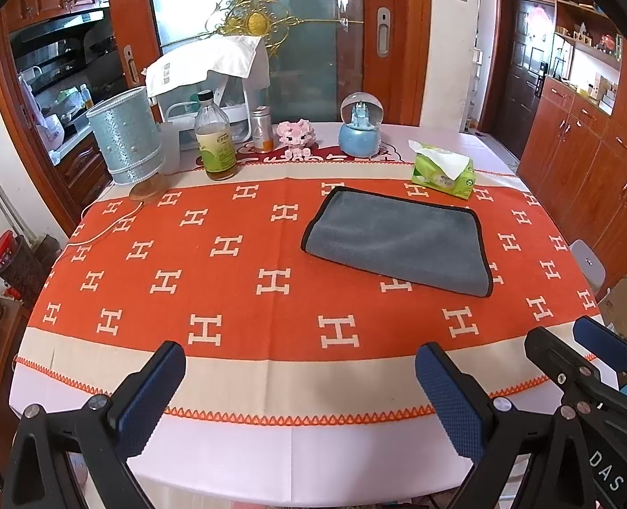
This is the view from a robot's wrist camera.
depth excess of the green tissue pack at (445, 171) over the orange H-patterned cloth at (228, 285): 8.7 cm
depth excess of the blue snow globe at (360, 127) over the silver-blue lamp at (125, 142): 17.2 cm
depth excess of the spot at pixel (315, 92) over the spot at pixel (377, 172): 19.6 cm
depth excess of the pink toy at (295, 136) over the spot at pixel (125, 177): 13.9 cm
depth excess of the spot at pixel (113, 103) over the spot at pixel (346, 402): 6.5 cm
